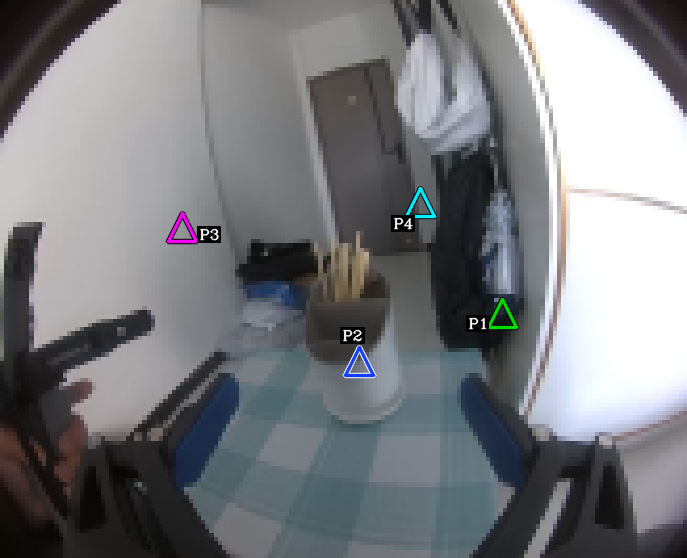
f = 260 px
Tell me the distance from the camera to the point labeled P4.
Roughly 230.3cm.
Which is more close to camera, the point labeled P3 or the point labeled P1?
The point labeled P1.
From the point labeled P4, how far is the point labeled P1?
Roughly 212.0cm.
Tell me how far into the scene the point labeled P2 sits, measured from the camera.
Roughly 27.2cm.
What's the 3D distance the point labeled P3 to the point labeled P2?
Roughly 120.2cm.
